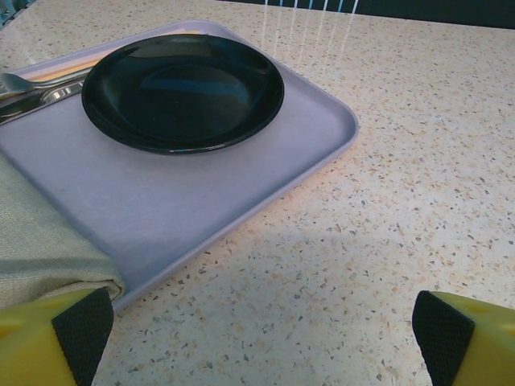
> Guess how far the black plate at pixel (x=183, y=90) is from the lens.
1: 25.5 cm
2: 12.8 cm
1: 25.5 cm
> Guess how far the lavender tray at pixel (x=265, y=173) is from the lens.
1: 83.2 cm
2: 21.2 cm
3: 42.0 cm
2: 21.2 cm
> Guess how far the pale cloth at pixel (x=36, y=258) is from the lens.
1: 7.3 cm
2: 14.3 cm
2: 14.3 cm
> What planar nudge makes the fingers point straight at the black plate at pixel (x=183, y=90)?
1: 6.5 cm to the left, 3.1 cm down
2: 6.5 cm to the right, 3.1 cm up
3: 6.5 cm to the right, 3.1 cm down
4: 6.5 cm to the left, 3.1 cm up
4: 6.5 cm to the left, 3.1 cm up
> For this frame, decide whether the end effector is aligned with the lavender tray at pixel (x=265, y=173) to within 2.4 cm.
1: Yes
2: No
1: Yes
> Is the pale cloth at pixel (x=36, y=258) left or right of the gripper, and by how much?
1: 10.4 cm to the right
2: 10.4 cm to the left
2: 10.4 cm to the left
